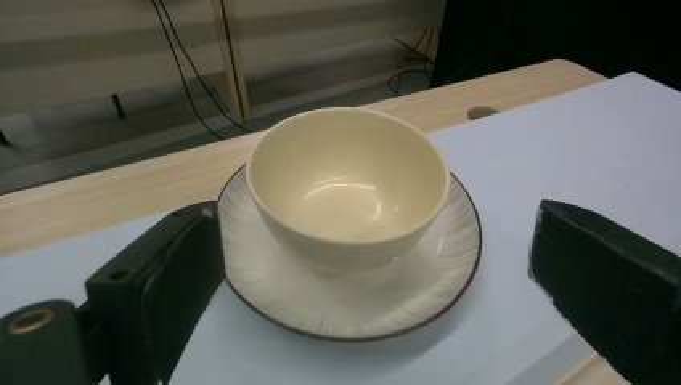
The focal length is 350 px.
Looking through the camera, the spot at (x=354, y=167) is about 28 cm away.
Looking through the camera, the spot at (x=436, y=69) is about 135 cm away.
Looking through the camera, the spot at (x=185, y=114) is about 145 cm away.
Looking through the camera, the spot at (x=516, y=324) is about 22 cm away.
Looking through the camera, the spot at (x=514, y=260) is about 25 cm away.
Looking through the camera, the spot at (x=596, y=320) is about 7 cm away.
